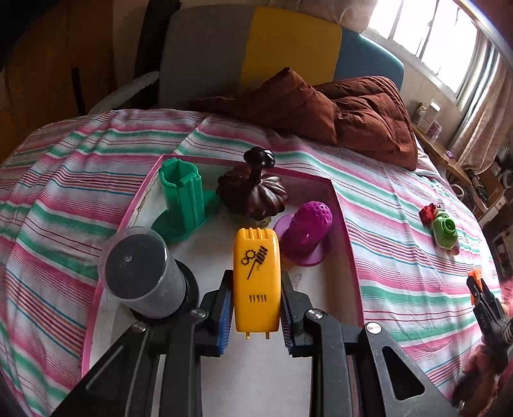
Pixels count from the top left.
<question>From the camera's view, which of left or right makes the statement 'the purple perforated cup lies to the ___ of the grey cylinder at (141, 273)' untrue?</question>
<answer>left</answer>
<question>Cutting a taut straight cable from the camera to each object, which object, the purple perforated cup or the grey cylinder at (141, 273), gets the shorter cable?</question>
<answer>the grey cylinder</answer>
<question>Were the yellow plastic block at (256, 282) and the grey cylinder at (141, 273) swapped, would the camera then see the yellow plastic block at (256, 282) to the right or left of the grey cylinder at (141, 273)?</question>
<answer>left</answer>
